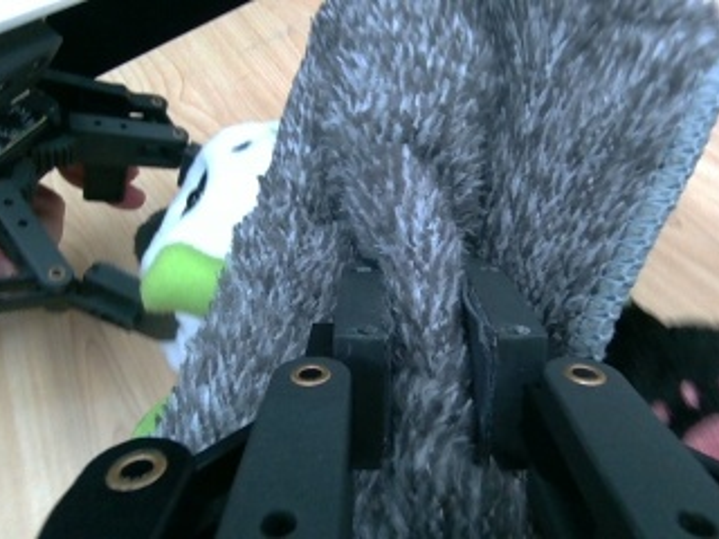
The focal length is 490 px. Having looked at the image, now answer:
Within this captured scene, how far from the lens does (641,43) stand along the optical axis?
0.088 m

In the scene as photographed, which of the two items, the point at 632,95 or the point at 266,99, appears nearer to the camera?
the point at 632,95

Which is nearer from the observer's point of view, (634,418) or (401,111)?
(634,418)

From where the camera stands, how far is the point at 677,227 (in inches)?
9.40

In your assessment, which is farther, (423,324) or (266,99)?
(266,99)

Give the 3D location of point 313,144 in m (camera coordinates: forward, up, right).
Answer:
(0.120, 0.030, -0.011)

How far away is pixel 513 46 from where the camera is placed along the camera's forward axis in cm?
10.7

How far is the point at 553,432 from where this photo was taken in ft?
0.210

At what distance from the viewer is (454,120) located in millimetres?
108

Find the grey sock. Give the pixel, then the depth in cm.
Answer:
[488,135], 11.3 cm

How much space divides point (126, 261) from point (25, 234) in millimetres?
135

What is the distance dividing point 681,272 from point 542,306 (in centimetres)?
17.4

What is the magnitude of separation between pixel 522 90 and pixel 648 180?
0.112 ft

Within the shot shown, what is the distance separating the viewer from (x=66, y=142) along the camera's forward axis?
202 mm

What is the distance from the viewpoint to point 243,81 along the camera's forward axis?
38.2 cm

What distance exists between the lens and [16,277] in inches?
6.61

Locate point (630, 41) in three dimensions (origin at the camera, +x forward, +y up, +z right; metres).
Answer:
(0.089, 0.043, 0.051)

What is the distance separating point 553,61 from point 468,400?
7.0 cm
